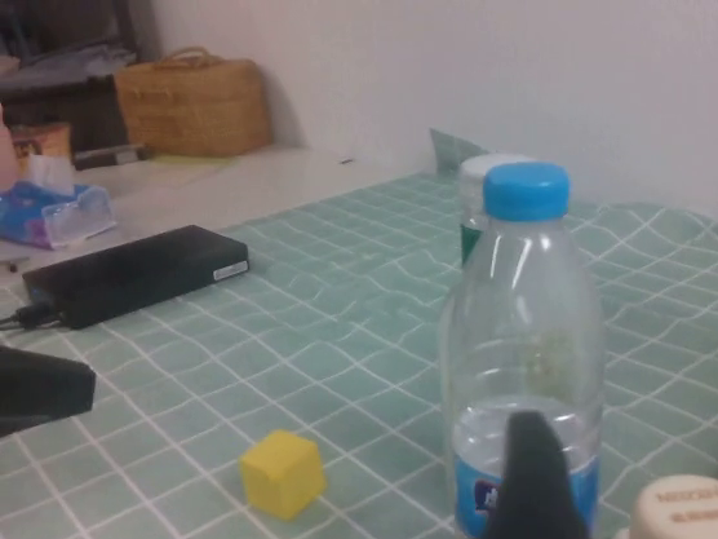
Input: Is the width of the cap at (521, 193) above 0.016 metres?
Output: yes
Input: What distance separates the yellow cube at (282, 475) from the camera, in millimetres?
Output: Maybe 417 millimetres.
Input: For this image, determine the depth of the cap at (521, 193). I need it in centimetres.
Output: It's roughly 27.1 centimetres from the lens.
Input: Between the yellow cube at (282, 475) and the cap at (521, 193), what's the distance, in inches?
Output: About 8.6 inches, straight-line.
